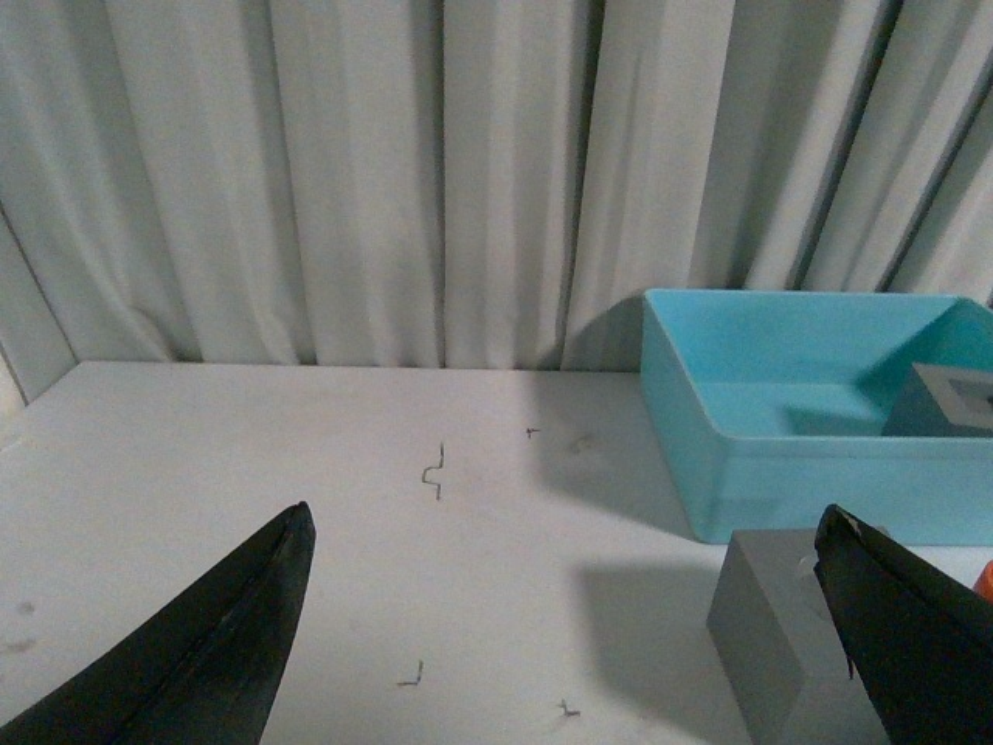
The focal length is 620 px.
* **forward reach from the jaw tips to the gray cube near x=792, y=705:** 95 mm
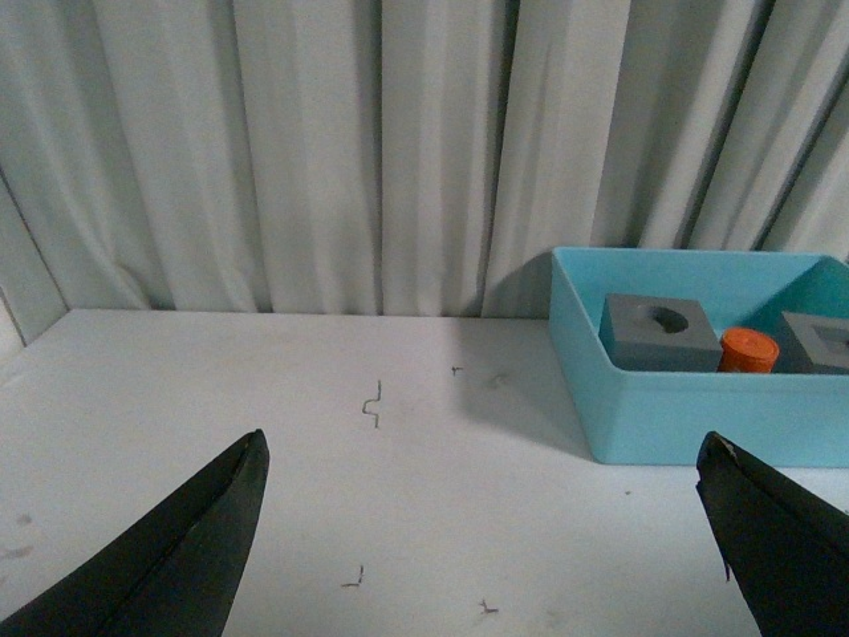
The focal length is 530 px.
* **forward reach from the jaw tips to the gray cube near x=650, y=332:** 332 mm
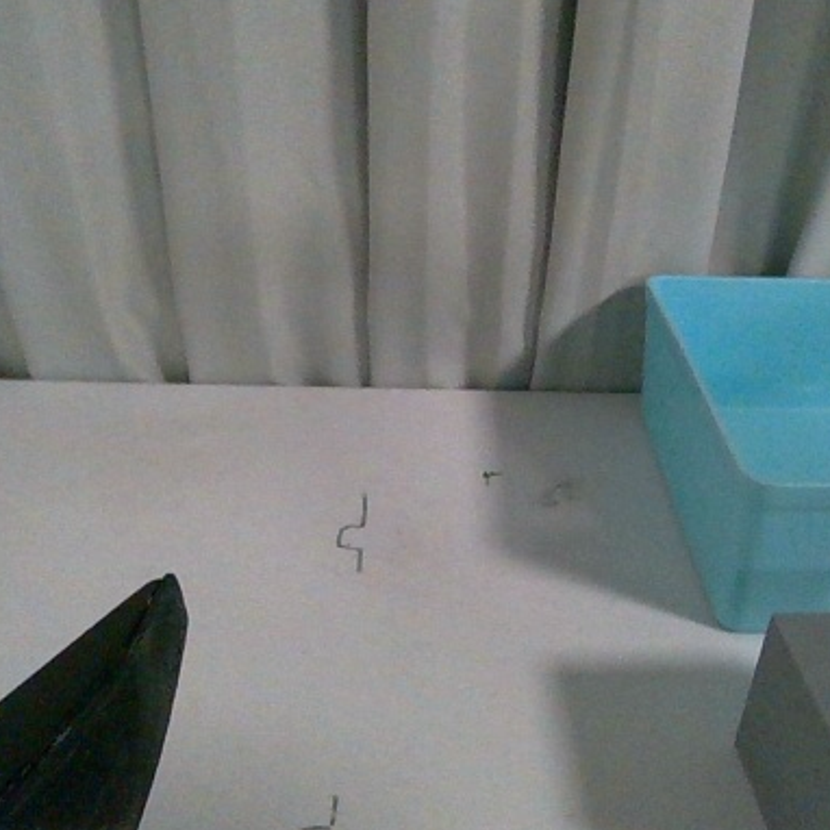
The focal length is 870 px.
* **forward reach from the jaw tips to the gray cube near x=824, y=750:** 125 mm
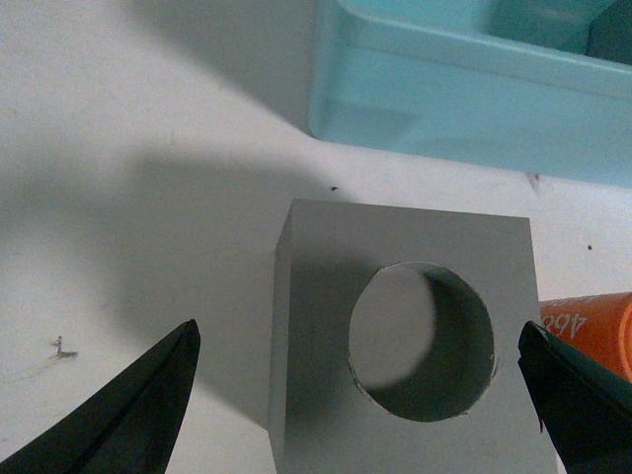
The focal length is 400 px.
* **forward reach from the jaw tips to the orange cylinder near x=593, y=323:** 40 mm
